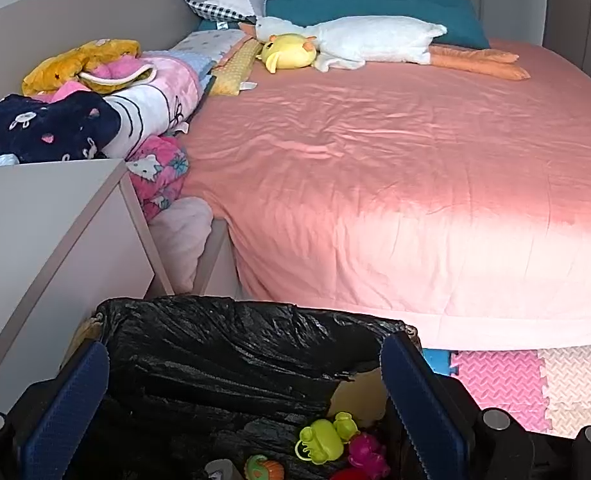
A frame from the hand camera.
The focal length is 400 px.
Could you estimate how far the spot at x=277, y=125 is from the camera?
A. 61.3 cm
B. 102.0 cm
B
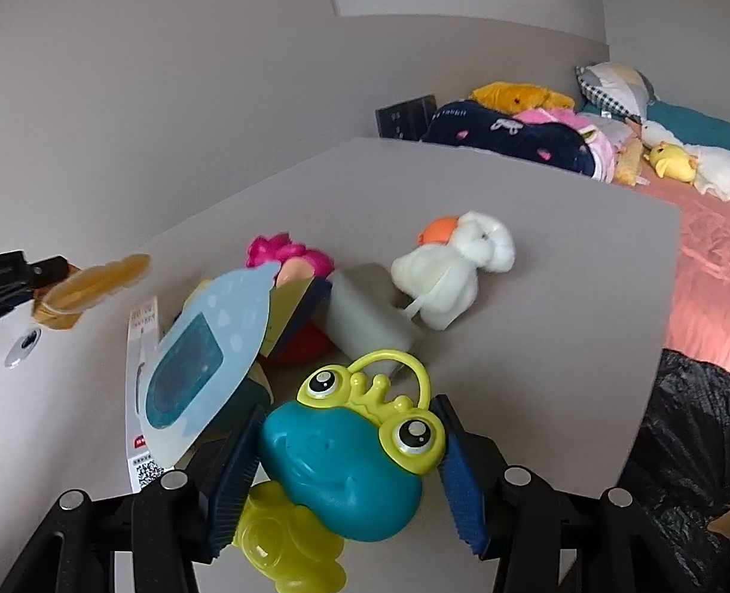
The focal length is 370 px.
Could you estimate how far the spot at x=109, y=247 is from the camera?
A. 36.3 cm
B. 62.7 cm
A
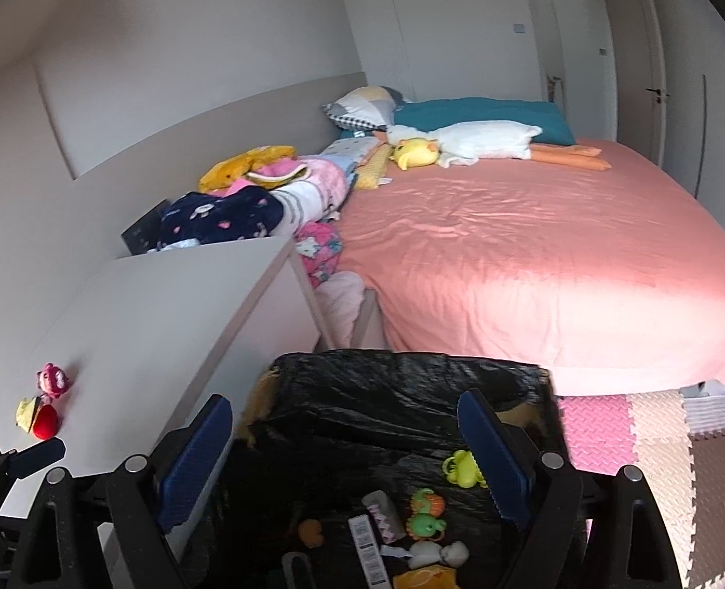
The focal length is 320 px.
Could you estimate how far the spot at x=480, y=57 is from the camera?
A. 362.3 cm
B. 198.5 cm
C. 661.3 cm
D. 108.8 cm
B
